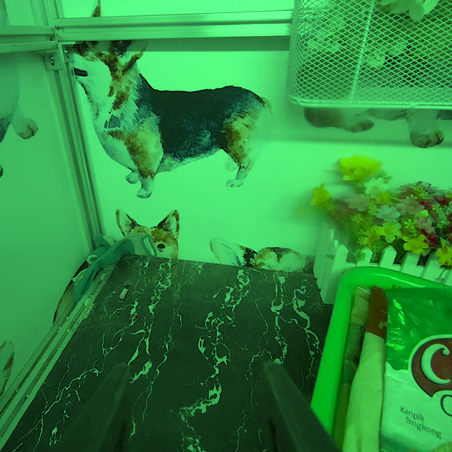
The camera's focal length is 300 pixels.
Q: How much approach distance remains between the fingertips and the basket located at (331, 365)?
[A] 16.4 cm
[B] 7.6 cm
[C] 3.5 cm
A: A
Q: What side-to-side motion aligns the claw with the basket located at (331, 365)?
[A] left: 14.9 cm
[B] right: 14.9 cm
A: B
